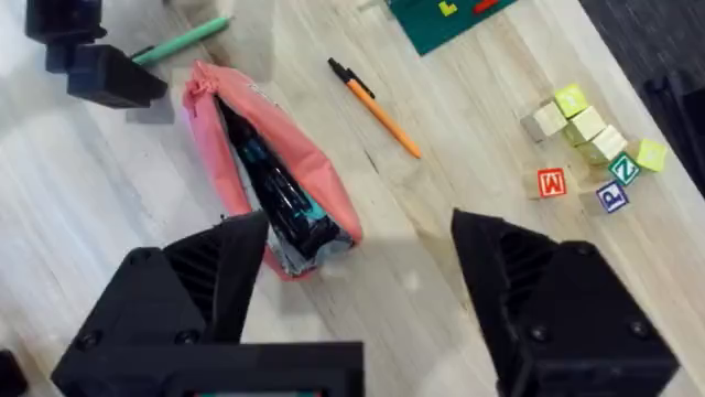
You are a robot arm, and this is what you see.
camera-to-point at (279,331) distance ... 42 centimeters
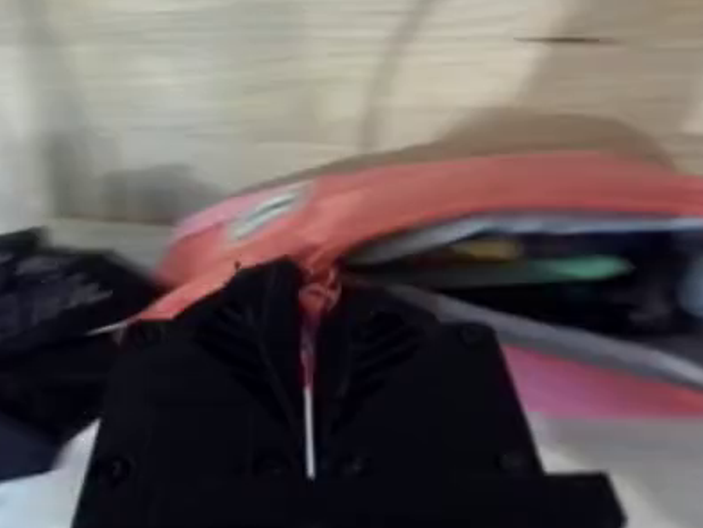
camera-to-point at (299,65) distance ... 30 centimeters
